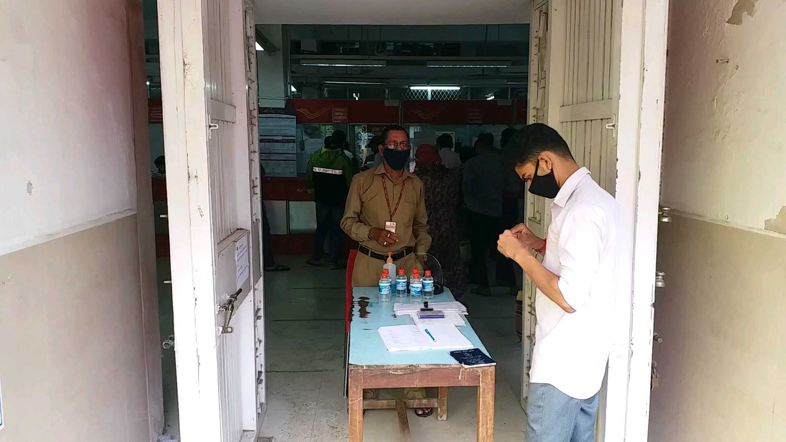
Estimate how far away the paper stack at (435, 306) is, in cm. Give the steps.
Endpoints: (393, 308), (466, 307)
Actual size: about 36.5 cm
Apparent size = sqrt((466 - 393)^2 + (308 - 307)^2) = 73 px
Focal length: about 550 px
Depth = focal length * actual size / apparent size = 550 * 36.5 / 73 = 275.0 cm
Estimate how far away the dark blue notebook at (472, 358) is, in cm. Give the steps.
Endpoints: (449, 352), (495, 363)
Actual size: about 18.2 cm
Apparent size = sqrt((495 - 449)^2 + (363 - 352)^2) = 47 px
Depth = focal length * actual size / apparent size = 550 * 18.2 / 47 = 213.0 cm
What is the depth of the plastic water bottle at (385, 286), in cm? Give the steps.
Endpoints: (385, 268), (385, 301)
Actual size: about 17.5 cm
Apparent size = 301 - 268 = 33 px
Depth = focal length * actual size / apparent size = 550 * 17.5 / 33 = 291.7 cm
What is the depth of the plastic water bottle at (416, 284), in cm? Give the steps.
Endpoints: (415, 268), (415, 300)
Actual size: about 17.0 cm
Apparent size = 300 - 268 = 32 px
Depth = focal length * actual size / apparent size = 550 * 17.0 / 32 = 292.2 cm
